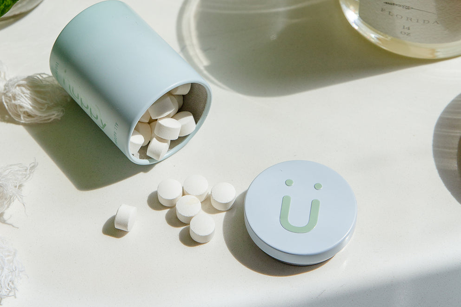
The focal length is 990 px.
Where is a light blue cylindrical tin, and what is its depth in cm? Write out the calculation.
Pixel: (123, 73)
Edge pixels: (67, 25), (195, 132)
Size in pixels = √((195 − 67)² + (132 − 25)²) = 167 px
True size ≈ 7.1 cm
Depth = focal length × true size ÷ size in pixels = 990 × 7.1 ÷ 167 = 42.1 cm
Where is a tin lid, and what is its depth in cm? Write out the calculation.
Pixel: (299, 212)
Edge pixels: (245, 202), (355, 222)
Size in pixels = √((355 − 245)² + (222 − 202)²) = 112 px
True size ≈ 4.6 cm
Depth = focal length × true size ÷ size in pixels = 990 × 4.6 ÷ 112 = 40.7 cm
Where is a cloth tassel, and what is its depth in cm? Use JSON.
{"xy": [7, 92], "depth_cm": 44.8}
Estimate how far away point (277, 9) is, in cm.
47.9
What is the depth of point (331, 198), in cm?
40.9
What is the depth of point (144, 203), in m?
0.424
